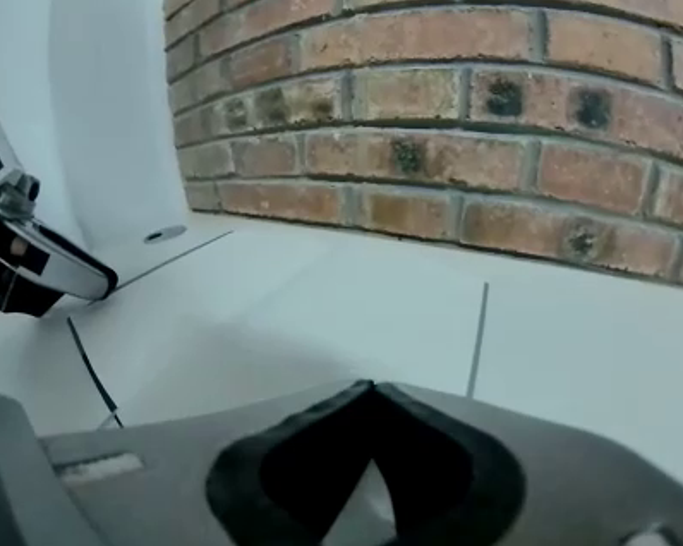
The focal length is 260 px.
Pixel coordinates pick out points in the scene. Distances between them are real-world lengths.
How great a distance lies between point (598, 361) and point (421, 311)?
130mm

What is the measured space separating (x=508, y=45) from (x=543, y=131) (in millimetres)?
81

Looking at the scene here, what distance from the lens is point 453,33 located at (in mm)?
162

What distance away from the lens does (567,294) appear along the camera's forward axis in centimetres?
17.9

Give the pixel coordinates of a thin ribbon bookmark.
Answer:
(91, 373)

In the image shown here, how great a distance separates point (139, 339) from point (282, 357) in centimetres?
11.9

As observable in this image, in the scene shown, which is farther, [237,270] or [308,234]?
[308,234]

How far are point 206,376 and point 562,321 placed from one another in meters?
0.245

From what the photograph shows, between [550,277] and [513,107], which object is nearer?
[513,107]

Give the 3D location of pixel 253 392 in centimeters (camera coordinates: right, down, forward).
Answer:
(-5.2, 7.0, 14.5)

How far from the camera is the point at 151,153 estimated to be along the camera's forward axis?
386mm

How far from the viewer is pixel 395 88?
0.691 feet

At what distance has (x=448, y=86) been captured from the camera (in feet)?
0.618

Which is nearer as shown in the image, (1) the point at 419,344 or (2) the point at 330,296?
(1) the point at 419,344

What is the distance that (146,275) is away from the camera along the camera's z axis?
25.6 cm

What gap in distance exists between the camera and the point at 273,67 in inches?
10.10

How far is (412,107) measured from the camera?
213 mm

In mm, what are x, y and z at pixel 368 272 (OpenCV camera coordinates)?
(24, -1, 233)
